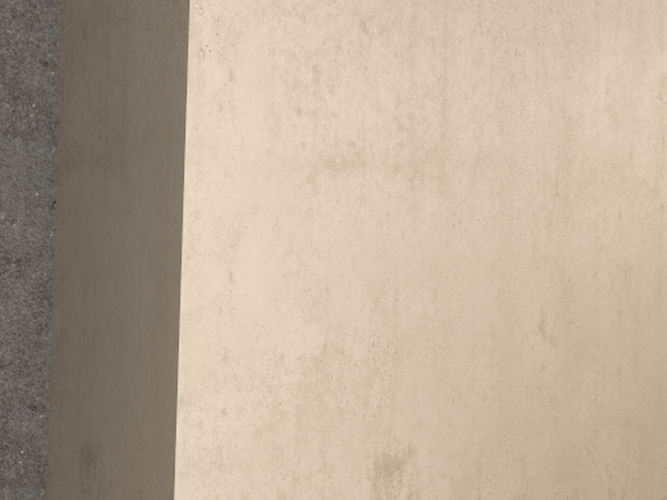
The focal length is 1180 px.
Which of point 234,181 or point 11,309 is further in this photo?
point 11,309

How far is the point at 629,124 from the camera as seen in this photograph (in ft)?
12.2

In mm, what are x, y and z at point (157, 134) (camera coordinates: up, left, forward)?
(287, 438, 2942)

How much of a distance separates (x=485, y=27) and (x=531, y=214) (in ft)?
1.85

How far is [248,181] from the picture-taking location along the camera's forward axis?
9.57 ft

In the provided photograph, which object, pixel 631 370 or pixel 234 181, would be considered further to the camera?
pixel 631 370

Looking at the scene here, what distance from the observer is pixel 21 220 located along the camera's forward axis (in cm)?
341

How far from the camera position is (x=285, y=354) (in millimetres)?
2984

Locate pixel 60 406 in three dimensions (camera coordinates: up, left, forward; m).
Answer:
(-0.45, 0.78, 3.40)

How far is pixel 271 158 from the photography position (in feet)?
9.69

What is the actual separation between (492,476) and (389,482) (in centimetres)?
38

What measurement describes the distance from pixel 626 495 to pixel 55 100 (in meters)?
2.15

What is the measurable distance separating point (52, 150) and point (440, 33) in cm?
118

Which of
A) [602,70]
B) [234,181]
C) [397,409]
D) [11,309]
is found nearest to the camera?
[234,181]

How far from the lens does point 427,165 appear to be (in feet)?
10.6

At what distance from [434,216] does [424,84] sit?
37cm

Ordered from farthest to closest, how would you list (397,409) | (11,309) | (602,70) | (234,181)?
(602,70) → (11,309) → (397,409) → (234,181)

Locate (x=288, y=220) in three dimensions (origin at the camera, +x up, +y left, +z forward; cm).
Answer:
(7, 11, 298)

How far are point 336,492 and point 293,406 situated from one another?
0.89ft

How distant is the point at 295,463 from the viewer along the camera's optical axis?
3005mm

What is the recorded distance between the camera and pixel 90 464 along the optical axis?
321 centimetres

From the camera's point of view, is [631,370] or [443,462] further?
[631,370]

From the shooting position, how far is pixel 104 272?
3.18m
